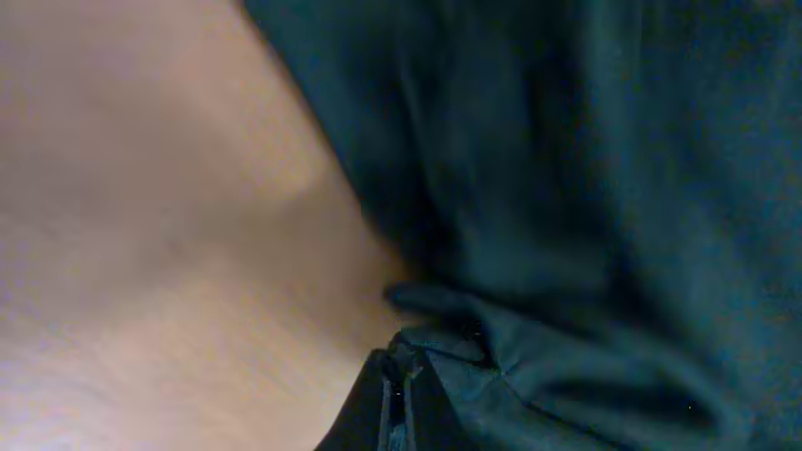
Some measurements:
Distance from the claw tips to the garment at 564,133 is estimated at 10.5 cm.
